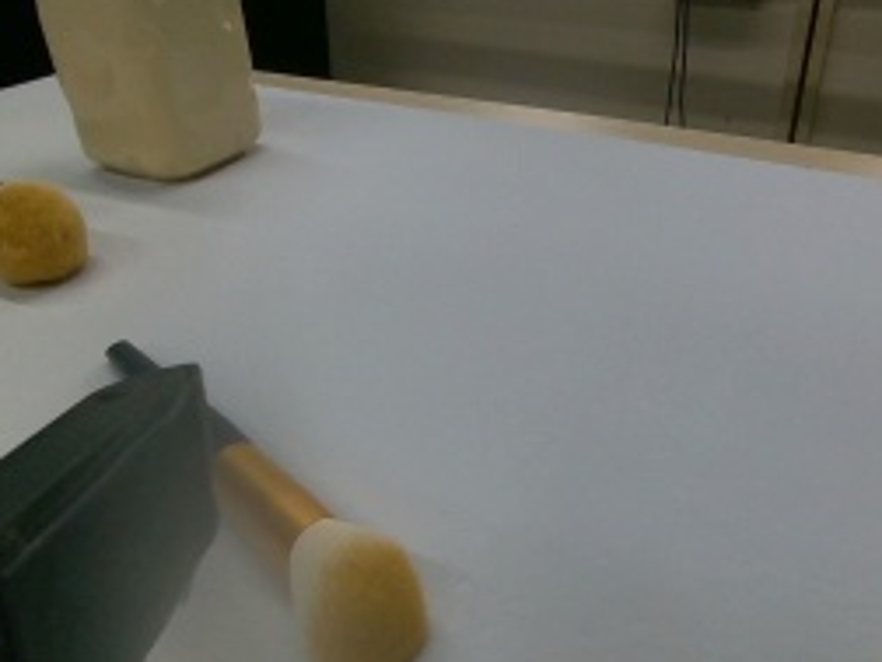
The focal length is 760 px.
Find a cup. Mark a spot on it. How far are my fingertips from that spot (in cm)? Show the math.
Where the fingertips would meet: at (569, 397), depth ≈ 11.2 cm
Cup: at (138, 1), depth ≈ 36.1 cm
Forward = object depth - fingertip depth = 36.1 - 11.2 = 24.9 cm
Right of the fingertips ≈ -18.6 cm
Down from the fingertips ≈ -17.1 cm
Total distance = sqrt(forward^2 + right^2 + down^2) = sqrt(24.9^2 + (-18.6)^2 + (-17.1)^2) = 35.5 cm
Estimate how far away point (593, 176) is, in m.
0.410
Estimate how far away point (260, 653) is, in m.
0.172
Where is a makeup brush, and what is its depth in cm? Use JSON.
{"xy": [29, 218], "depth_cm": 30.8}
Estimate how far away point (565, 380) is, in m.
0.258
